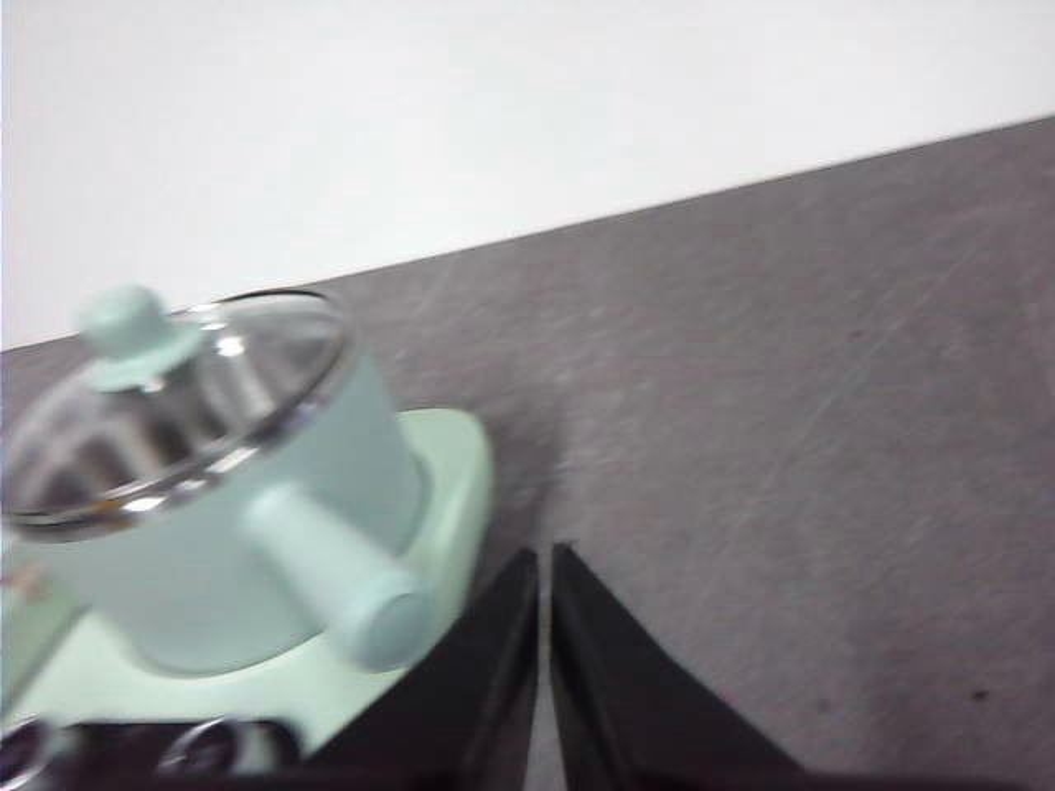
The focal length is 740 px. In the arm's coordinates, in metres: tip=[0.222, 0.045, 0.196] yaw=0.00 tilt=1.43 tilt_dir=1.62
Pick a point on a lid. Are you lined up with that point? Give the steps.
Lid: at (185, 394)
Spot straight below the gripper: below the image
Offset right in the image ≈ -0.156 m
Offset up in the image ≈ 0.167 m
Image right, in the arm's axes = (cos(yaw), sin(yaw)) = (cos(0.00), sin(0.00)) = (1.000, 0.000)
Image up, in the arm's axes = (-sin(yaw), cos(yaw)) = (0.000, 1.000)
Move = offset right × image right + offset up × image up = -0.156 × (1.000, 0.000) + 0.167 × (0.000, 1.000) = (-0.156, 0.167) m
Target = tip + move = (0.222, 0.045) + (-0.156, 0.167) = (0.066, 0.212) m
Length of the move = √((-0.156)² + 0.167²) = 0.229 m
Lined up (within 0.02 m)? 0.229 ≥ 0.02, so no
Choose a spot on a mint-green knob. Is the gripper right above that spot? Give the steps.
Mint-green knob: at (126, 328)
Spot straight below the gripper: below the image
Offset right in the image ≈ -0.162 m
Offset up in the image ≈ 0.169 m
Image right, in the arm's axes = (cos(yaw), sin(yaw)) = (cos(0.00), sin(0.00)) = (1.000, 0.000)
Image up, in the arm's axes = (-sin(yaw), cos(yaw)) = (0.000, 1.000)
Move = offset right × image right + offset up × image up = -0.162 × (1.000, 0.000) + 0.169 × (0.000, 1.000) = (-0.162, 0.169) m
Target = tip + move = (0.222, 0.045) + (-0.162, 0.169) = (0.060, 0.214) m
Length of the move = √((-0.162)² + 0.169²) = 0.234 m
Lined up (within 0.02 m)? 0.234 ≥ 0.02, so no
